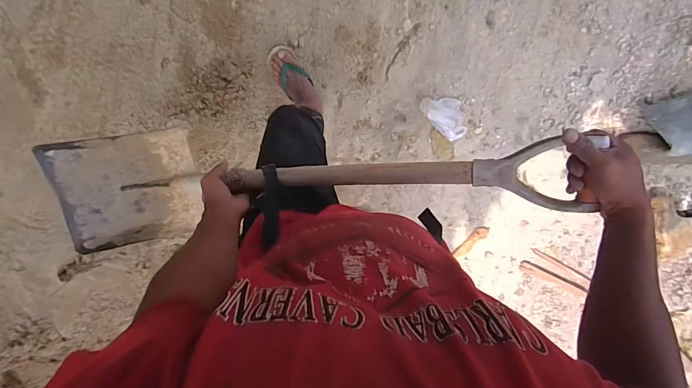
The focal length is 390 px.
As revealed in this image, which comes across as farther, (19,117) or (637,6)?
(637,6)

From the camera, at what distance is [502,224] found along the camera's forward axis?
4.946 feet

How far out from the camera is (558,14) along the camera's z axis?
1386 millimetres

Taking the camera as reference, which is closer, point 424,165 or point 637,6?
point 424,165

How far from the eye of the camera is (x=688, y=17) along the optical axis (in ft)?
4.372

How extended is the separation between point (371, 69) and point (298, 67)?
0.290 metres

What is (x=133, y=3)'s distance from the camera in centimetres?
118.4

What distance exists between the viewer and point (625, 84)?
1390 mm

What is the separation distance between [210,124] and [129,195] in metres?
0.467

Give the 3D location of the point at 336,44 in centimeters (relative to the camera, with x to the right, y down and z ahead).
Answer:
(-3.1, -50.3, 131.7)

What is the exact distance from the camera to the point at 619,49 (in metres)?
1.386

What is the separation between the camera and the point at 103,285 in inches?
47.74

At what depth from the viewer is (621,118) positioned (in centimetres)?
139.5

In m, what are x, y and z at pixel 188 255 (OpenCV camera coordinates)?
(-0.208, 0.081, 0.517)

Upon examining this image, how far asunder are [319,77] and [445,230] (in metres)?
0.733

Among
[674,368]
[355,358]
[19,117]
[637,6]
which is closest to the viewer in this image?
[355,358]

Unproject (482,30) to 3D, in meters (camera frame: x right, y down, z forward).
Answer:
(0.481, -0.576, 1.377)

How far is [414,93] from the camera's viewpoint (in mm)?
1391

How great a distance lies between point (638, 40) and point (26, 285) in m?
2.157

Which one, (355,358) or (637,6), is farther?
(637,6)

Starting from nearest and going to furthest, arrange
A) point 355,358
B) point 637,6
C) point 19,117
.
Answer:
1. point 355,358
2. point 19,117
3. point 637,6

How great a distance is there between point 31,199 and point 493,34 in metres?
1.590

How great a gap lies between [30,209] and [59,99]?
1.129 feet
